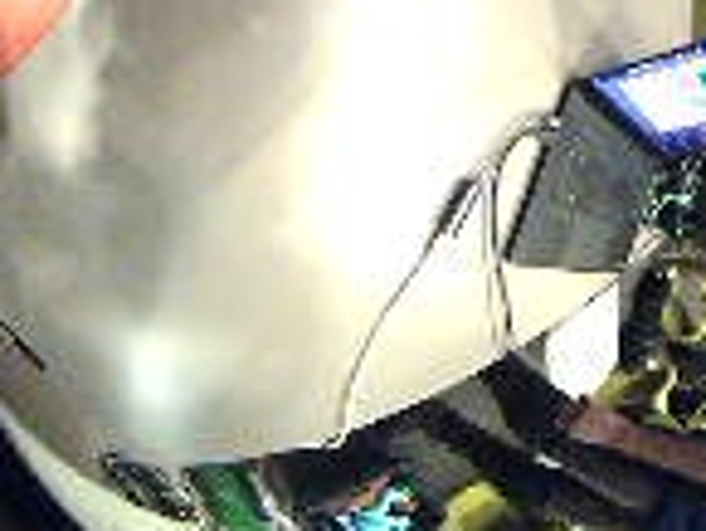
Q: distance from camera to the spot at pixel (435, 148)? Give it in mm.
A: 346 mm
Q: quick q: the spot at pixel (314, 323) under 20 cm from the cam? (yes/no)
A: No
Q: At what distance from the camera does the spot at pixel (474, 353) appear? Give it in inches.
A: 19.6 in
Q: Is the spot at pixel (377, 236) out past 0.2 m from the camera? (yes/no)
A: Yes
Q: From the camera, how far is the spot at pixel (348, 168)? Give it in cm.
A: 32.4 cm
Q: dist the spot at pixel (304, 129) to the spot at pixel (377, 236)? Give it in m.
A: 0.120 m
